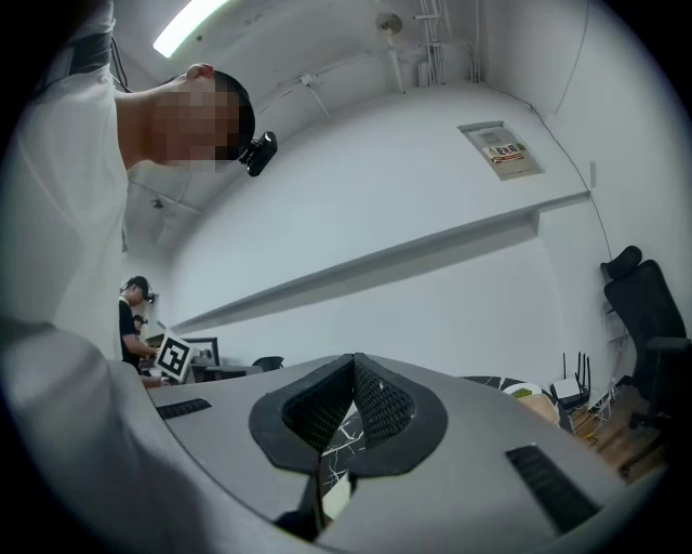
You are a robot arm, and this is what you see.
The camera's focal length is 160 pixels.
**Question:** how far away is pixel (492, 212) from the camera in this shot
A: 476 millimetres
B: 957 millimetres
C: 336 millimetres
D: 675 millimetres
**Answer:** D

**Question:** What is the depth value of pixel (301, 185)?
A: 1158 millimetres
B: 405 millimetres
C: 685 millimetres
**Answer:** A

**Question:** Give me the direct distance from pixel (295, 135) to pixel (492, 212).
A: 3404 millimetres
B: 1931 millimetres
C: 6003 millimetres
D: 1095 millimetres
**Answer:** B

**Question:** Estimate how far from the lens pixel (335, 371) is.
A: 87 millimetres
B: 19 millimetres
C: 40 millimetres
**Answer:** A

**Question:** For pixel (400, 150) and pixel (292, 380), which is farther from the camera?
A: pixel (292, 380)
B: pixel (400, 150)
**Answer:** B

**Question:** Depth of pixel (295, 135) from the viewer?
A: 647 millimetres
B: 1381 millimetres
C: 945 millimetres
D: 2017 millimetres
**Answer:** B

